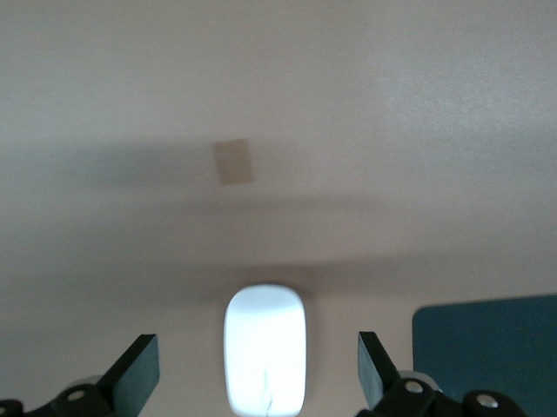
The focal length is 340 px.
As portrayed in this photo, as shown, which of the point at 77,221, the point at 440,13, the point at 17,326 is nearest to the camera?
the point at 440,13

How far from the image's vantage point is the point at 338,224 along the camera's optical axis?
241 millimetres

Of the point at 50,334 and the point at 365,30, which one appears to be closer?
the point at 365,30

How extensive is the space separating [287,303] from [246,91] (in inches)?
5.95

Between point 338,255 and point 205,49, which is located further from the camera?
point 338,255

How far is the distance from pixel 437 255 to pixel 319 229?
89mm

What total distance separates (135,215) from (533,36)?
28.8 cm

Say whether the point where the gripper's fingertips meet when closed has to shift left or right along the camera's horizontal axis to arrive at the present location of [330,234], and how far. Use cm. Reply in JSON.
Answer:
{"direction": "right", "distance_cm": 4.6}

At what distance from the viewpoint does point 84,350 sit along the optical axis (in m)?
0.269

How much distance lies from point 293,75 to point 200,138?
74 millimetres

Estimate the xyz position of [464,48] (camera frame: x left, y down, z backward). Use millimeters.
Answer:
(-116, -104, -212)

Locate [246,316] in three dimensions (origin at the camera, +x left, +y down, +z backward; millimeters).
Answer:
(25, 77, -248)

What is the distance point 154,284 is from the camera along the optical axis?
0.254 m

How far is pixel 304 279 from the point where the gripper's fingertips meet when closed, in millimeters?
92

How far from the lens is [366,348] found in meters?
0.132

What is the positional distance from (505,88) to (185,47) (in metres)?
0.208

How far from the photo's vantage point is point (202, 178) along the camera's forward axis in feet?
0.769

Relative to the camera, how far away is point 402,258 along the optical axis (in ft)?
0.807

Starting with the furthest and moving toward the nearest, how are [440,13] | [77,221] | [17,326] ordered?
[17,326], [77,221], [440,13]

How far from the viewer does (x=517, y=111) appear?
0.725 feet

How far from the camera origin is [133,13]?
211 millimetres

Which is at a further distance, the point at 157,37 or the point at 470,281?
the point at 470,281

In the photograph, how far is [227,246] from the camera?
0.807ft

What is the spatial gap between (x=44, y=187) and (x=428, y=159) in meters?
0.269

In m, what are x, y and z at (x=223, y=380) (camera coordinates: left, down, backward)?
(0.048, 0.139, -0.275)

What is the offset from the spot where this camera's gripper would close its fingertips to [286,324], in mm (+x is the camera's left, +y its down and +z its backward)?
(-14, 21, -84)

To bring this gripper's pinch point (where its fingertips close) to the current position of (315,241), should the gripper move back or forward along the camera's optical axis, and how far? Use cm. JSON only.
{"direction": "forward", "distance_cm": 8.0}
